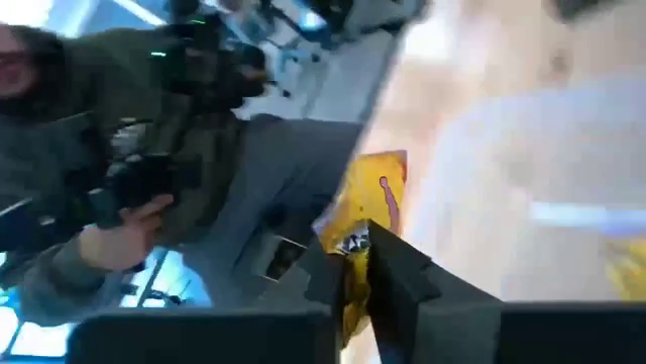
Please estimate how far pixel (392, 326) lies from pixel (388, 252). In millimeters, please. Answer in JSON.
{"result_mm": 17}
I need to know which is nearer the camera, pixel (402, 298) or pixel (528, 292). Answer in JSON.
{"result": "pixel (402, 298)"}
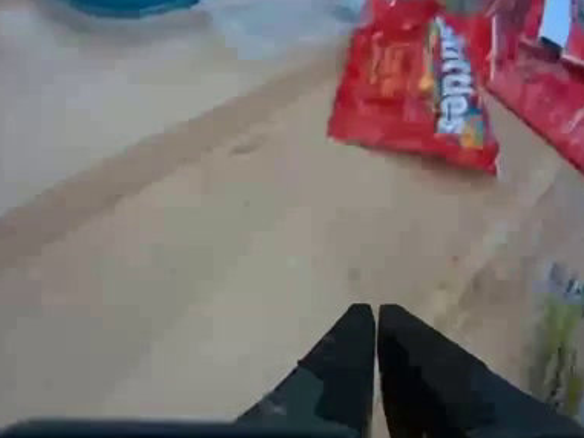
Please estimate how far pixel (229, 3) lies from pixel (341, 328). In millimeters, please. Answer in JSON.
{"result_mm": 182}
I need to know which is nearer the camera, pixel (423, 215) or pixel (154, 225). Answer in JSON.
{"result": "pixel (154, 225)"}
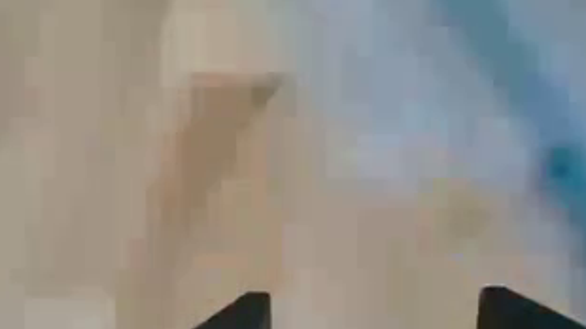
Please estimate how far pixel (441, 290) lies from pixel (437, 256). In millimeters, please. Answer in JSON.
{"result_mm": 11}
